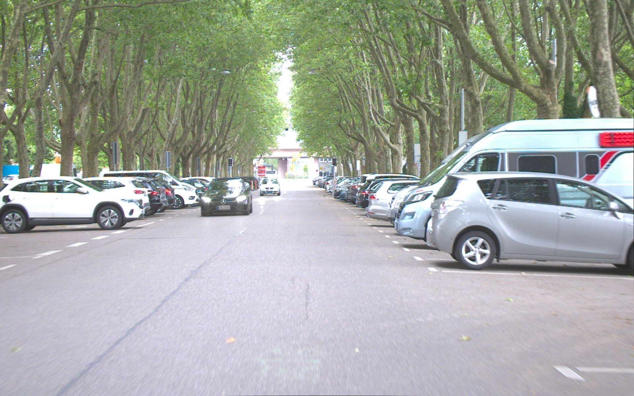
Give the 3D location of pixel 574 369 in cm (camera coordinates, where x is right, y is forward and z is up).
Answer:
(211, 920, -142)

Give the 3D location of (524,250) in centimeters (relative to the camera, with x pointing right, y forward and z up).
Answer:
(335, 1811, -90)

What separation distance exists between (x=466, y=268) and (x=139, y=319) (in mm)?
7741

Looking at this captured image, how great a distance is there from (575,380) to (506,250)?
968cm

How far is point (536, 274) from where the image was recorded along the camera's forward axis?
18.1 metres

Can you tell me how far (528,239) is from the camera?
713 inches

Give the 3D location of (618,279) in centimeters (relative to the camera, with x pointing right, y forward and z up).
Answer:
(476, 1774, -133)

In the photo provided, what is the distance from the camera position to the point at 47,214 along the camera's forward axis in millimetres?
32547

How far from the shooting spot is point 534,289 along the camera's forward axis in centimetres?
1564

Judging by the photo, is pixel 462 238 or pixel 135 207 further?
pixel 135 207

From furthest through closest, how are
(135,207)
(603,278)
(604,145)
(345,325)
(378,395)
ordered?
(135,207), (604,145), (603,278), (345,325), (378,395)

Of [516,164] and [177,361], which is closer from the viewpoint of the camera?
[177,361]

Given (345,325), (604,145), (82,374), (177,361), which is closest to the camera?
(82,374)

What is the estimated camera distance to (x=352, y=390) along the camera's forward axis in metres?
8.17

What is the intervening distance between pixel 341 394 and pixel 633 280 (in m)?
10.8

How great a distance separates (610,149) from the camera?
22.8 meters

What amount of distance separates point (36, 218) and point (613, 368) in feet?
83.9

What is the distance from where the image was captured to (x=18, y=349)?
10150 mm

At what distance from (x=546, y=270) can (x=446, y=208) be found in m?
1.99

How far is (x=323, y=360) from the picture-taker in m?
9.45

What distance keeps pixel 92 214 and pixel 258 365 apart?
24.2m

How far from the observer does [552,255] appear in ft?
59.4

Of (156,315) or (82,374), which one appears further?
(156,315)
